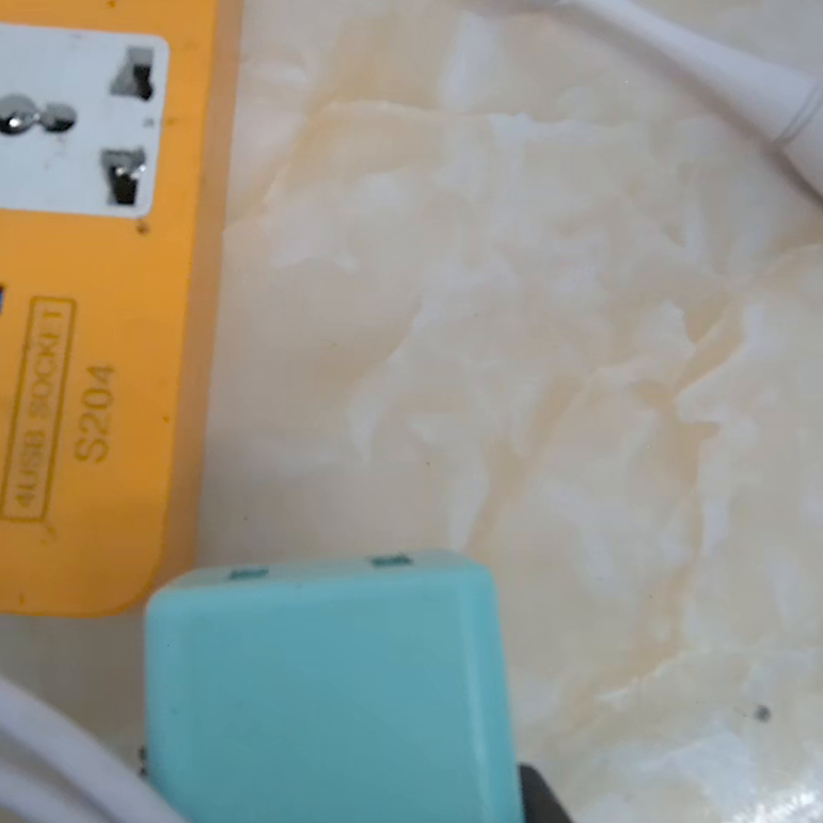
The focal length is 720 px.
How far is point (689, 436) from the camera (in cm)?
14.8
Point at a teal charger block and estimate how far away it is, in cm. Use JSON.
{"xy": [329, 701], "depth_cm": 6.9}
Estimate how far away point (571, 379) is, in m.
0.15
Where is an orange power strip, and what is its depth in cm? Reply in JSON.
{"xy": [30, 443], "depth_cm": 10.8}
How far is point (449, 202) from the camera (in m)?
0.16
